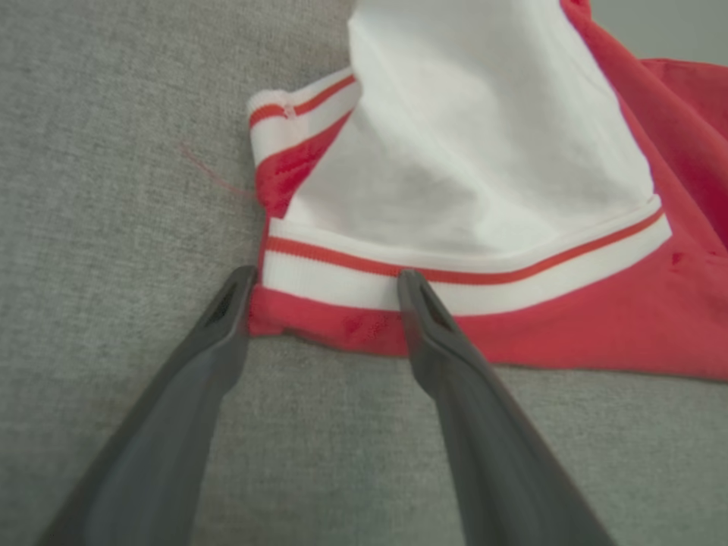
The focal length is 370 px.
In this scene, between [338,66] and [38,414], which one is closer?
[38,414]

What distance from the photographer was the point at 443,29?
11.1 cm

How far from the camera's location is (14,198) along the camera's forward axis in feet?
0.234

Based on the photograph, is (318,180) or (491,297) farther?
(491,297)

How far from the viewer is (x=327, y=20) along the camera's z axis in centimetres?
13.5

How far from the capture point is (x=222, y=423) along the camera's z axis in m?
0.083

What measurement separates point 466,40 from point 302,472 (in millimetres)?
129

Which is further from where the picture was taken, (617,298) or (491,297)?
(617,298)

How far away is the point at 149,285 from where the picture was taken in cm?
8.1

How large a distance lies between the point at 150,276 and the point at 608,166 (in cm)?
14.8

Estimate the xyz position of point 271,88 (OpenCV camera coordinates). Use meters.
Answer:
(-0.029, -0.059, 0.113)

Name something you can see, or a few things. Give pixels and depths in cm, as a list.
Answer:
- garment [589,333]: 14.2 cm

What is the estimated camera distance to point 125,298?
78mm

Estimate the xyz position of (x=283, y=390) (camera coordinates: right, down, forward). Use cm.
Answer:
(-2.0, 2.9, 9.1)

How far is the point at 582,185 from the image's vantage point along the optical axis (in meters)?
0.134

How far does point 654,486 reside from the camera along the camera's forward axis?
0.152 metres

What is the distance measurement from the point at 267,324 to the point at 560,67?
11.9cm

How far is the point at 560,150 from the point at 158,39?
0.429ft
